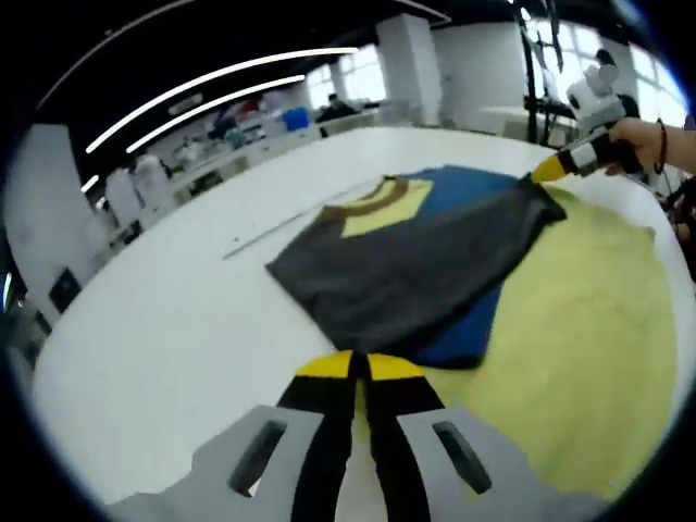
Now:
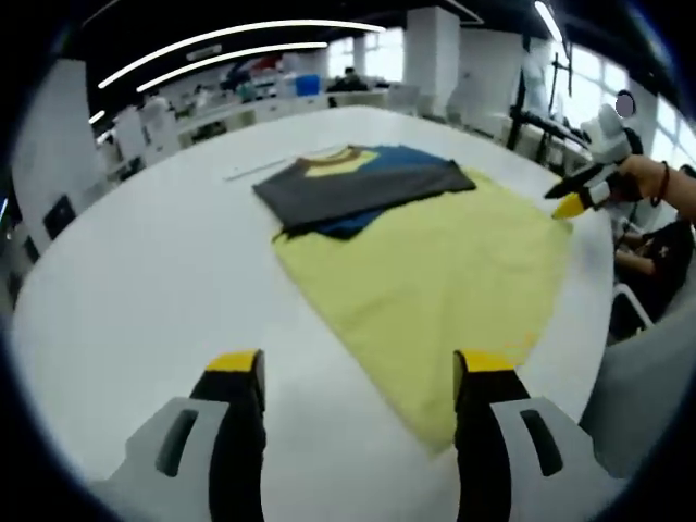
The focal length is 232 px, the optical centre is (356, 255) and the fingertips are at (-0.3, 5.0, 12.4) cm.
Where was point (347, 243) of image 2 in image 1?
[476, 372]
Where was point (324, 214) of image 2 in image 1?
[412, 323]
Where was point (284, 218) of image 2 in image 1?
[337, 335]
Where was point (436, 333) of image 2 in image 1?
out of view
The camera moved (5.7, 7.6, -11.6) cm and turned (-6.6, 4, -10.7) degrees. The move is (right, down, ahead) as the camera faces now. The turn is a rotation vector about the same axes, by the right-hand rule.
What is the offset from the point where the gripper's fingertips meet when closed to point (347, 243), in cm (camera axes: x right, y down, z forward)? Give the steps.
Same point in image 1: (476, 372)
Lens distortion: too large to triangulate
Depth by eye ~ 22.5 cm
Right of the camera = (x - centre x) * depth / focal length = (347 - 356) * 22.5 / 232 = -0.9 cm
Down from the camera = (y - centre y) * depth / focal length = (243 - 255) * 22.5 / 232 = -1.2 cm
From the fingertips = (right, down, depth) - fingertips = (-0.9, -1.2, 22.5) - (-0.3, 5.0, 12.4) = (-0.6, -6.2, 10.1) cm
Between the fingers? no
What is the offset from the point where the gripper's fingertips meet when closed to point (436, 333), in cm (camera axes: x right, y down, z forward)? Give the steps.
Same point in image 1: out of view, so can't triangulate
Depth by eye ~ 15.4 cm
Right of the camera ~ 5.8 cm
Down from the camera ~ 5.6 cm
From the fingertips = (right, down, depth) - fingertips = (5.8, 5.6, 15.4) - (-0.3, 5.0, 12.4) = (6.1, 0.6, 3.0) cm
Between the fingers? no
